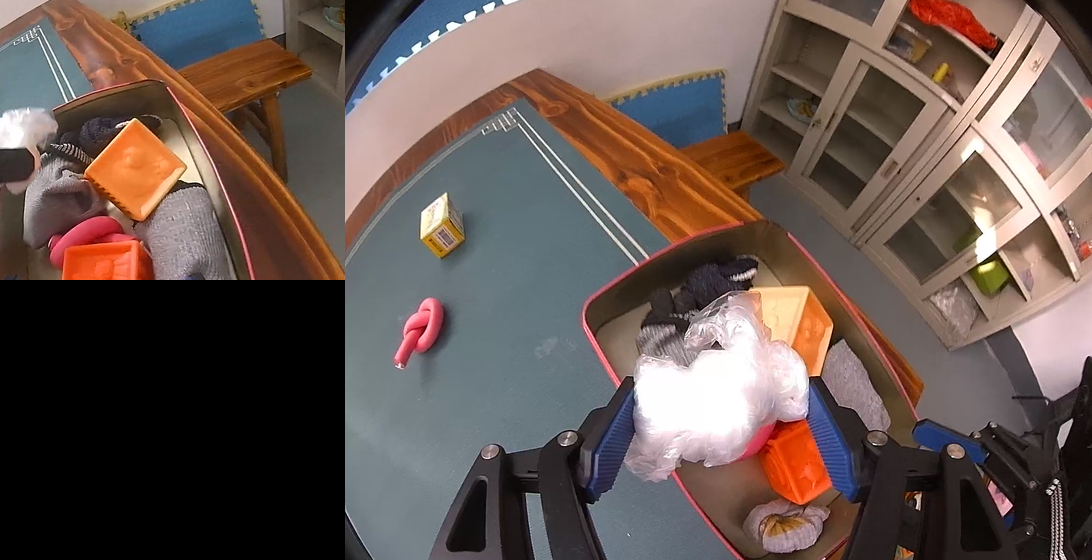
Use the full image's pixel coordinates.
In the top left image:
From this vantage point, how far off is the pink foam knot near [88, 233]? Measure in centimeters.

19.0 centimeters

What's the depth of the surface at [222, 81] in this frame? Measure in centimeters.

81.8 centimeters

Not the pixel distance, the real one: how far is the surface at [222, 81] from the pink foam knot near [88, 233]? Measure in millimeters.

704 millimeters

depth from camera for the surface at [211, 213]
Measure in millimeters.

187 millimeters

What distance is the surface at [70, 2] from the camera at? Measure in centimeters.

68.6 centimeters

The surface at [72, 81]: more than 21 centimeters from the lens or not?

yes

